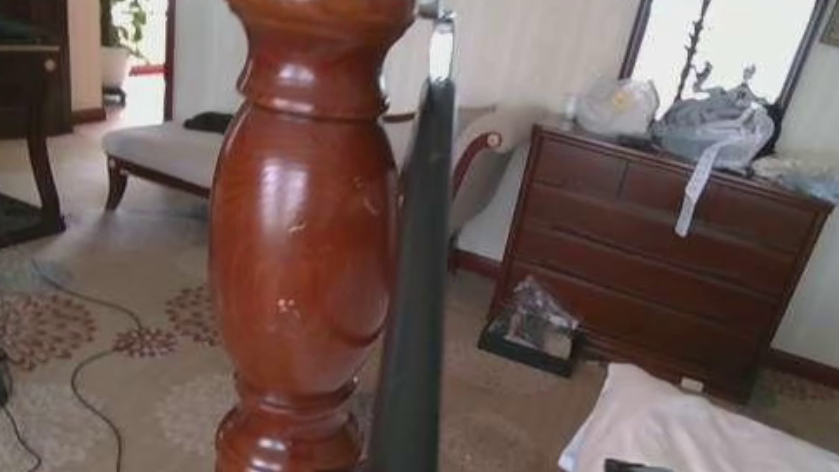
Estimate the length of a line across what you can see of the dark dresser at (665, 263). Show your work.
Physical size ≈ 114.7 cm
Endpoints: (514, 215), (787, 303)
Apparent size = √((787 − 514)² + (303 − 215)²) = 287 px
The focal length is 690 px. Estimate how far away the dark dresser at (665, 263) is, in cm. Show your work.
Depth = focal length × physical size / apparent size = 690 × 114.7 / 287 = 275.8 cm
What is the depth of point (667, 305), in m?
2.849
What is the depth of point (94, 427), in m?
1.940
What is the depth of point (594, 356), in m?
2.987
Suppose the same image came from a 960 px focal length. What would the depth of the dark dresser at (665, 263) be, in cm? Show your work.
Depth = focal length × physical size / apparent size = 960 × 114.7 / 287 = 383.7 cm
